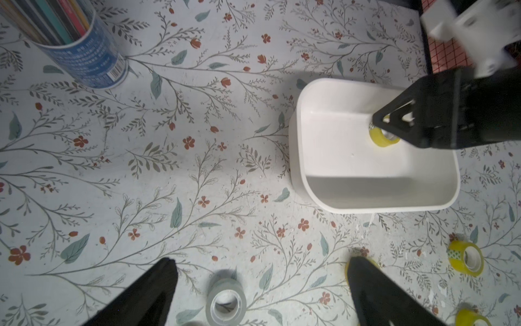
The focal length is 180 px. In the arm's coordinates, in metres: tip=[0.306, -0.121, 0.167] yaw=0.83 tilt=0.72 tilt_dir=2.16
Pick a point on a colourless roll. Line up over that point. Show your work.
Colourless roll: at (225, 303)
Spot straight below the gripper: (236, 230)
Error right in the image ≈ -0.011 m
Error up in the image ≈ -0.082 m
Image right, in the arm's axes = (cos(yaw), sin(yaw)) = (cos(0.83), sin(0.83)) = (0.675, 0.738)
Image up, in the arm's axes = (-sin(yaw), cos(yaw)) = (-0.738, 0.675)
Move = error right × image right + error up × image up = -0.011 × (0.675, 0.738) + (-0.082) × (-0.738, 0.675) = (0.053, -0.063) m
Goal = tip + move = (0.306, -0.121) + (0.053, -0.063) = (0.359, -0.184) m
Length of the move = √(0.053² + (-0.063)²) = 0.082 m
Lined up before the move (within 0.02 m)? 0.082 ≥ 0.02, so no
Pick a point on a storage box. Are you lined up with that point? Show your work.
Storage box: at (367, 210)
Spot straight below the gripper: (236, 230)
Error right in the image ≈ 0.150 m
Error up in the image ≈ 0.024 m
Image right, in the arm's axes = (cos(yaw), sin(yaw)) = (cos(0.83), sin(0.83)) = (0.675, 0.738)
Image up, in the arm's axes = (-sin(yaw), cos(yaw)) = (-0.738, 0.675)
Move = error right × image right + error up × image up = 0.150 × (0.675, 0.738) + 0.024 × (-0.738, 0.675) = (0.084, 0.127) m
Goal = tip + move = (0.306, -0.121) + (0.084, 0.127) = (0.390, 0.006) m
Length of the move = √(0.084² + 0.127²) = 0.152 m
Lined up (within 0.02 m)? 0.152 ≥ 0.02, so no
